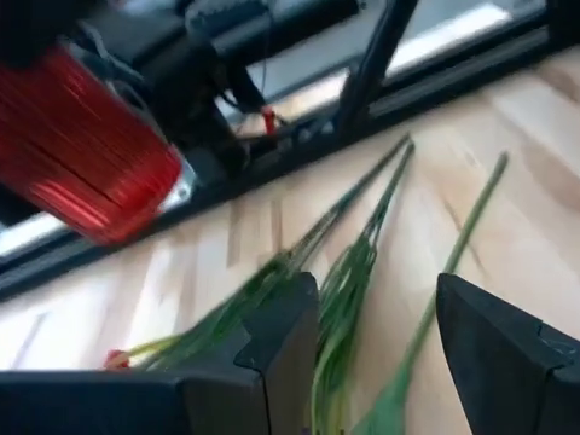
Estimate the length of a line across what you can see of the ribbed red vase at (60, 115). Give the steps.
Real size ~ 4.9 cm
Opposite edges: (14, 190), (87, 73)
Size in pixels = sqrt((87 - 14)**2 + (190 - 73)**2) = 138 px
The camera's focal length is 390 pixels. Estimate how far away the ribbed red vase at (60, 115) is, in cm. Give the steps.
Distance from the camera = focal length * real size / size in pixels = 390 * 4.9 / 138 = 13.8 cm
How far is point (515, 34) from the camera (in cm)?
37.9
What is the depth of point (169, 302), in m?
0.323
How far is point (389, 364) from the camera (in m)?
0.214
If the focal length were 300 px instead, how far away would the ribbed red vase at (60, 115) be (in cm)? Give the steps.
Distance from the camera = focal length * real size / size in pixels = 300 * 4.9 / 138 = 10.7 cm
